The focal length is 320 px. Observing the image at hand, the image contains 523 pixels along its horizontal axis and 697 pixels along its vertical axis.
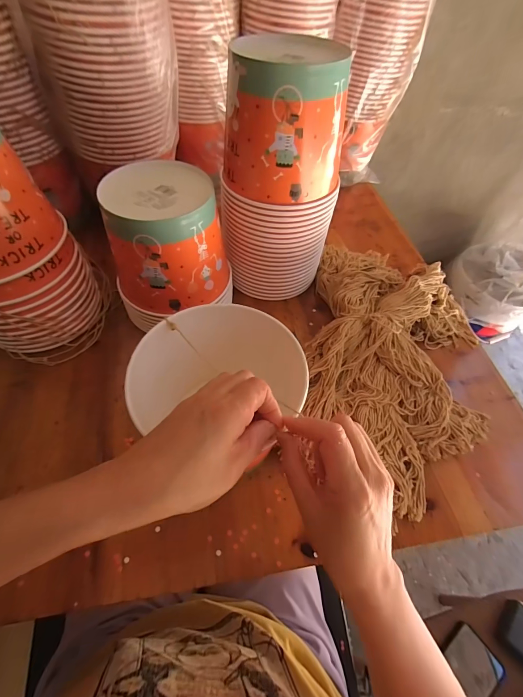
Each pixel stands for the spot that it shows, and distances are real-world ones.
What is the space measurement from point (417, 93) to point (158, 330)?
911 mm

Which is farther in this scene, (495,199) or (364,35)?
(495,199)

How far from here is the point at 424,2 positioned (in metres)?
0.526

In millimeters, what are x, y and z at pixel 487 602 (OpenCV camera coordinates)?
(393, 441, 559)

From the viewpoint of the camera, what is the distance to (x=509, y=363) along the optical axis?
4.403 ft

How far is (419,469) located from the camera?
1.216ft

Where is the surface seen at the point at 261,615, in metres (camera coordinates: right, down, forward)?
(0.000, 0.335, 0.404)

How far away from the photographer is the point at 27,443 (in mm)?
381

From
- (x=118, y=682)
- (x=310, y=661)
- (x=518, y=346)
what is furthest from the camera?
(x=518, y=346)

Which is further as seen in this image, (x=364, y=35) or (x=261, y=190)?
(x=364, y=35)

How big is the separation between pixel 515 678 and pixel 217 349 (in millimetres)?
687

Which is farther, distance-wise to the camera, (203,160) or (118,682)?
(203,160)

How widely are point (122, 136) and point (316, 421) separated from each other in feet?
1.628

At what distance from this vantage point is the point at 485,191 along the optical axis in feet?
3.439

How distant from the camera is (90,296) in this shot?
1.557 feet

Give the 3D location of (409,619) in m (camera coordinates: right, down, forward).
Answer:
(0.110, 0.201, 0.239)

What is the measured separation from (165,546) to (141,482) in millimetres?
190

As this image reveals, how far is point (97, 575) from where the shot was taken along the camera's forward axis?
1.034ft

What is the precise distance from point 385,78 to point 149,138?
1.501 ft

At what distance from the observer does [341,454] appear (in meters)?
0.219

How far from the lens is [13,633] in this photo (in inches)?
20.05

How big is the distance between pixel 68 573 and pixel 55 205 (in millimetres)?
534

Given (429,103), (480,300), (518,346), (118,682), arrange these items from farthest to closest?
(518,346) → (480,300) → (429,103) → (118,682)
